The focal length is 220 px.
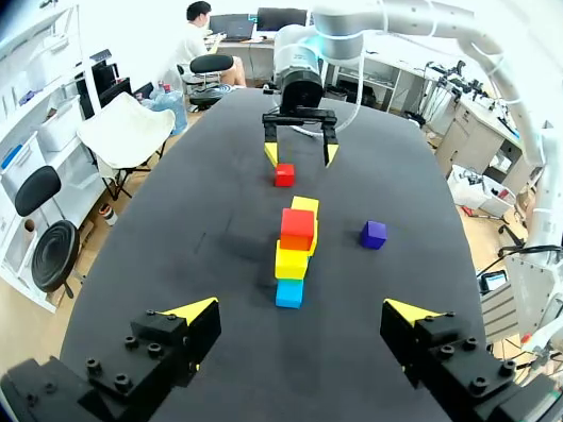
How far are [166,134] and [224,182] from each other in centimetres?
107.1

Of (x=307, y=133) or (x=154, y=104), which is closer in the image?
(x=307, y=133)

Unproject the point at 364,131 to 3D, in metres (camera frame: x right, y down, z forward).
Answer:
(0.230, -0.228, 0.574)

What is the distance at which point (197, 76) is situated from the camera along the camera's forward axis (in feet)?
5.69

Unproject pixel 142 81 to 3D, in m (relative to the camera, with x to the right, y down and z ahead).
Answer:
(-1.499, -1.374, 1.734)

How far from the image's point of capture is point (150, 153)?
1106mm

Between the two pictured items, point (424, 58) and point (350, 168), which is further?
point (424, 58)

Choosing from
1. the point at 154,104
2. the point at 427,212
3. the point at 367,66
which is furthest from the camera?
the point at 367,66

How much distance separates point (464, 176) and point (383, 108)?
1365 millimetres

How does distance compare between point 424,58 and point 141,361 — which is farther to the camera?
point 424,58

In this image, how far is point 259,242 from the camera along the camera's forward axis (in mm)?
330

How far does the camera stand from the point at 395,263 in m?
0.32

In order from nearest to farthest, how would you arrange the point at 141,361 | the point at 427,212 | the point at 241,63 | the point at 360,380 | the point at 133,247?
the point at 141,361 < the point at 360,380 < the point at 133,247 < the point at 427,212 < the point at 241,63

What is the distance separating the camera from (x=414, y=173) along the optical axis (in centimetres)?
47.0

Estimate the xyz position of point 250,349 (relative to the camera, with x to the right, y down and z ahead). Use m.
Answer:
(-0.040, 0.165, 0.231)

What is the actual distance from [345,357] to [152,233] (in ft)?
1.12

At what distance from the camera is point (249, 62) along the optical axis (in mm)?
2528

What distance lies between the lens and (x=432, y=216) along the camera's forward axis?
385 millimetres

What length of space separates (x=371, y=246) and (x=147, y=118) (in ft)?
4.97

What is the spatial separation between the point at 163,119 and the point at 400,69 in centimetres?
249.2

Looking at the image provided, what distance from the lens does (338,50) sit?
36.1cm

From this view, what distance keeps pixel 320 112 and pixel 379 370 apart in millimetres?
426

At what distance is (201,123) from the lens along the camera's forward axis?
0.55 m
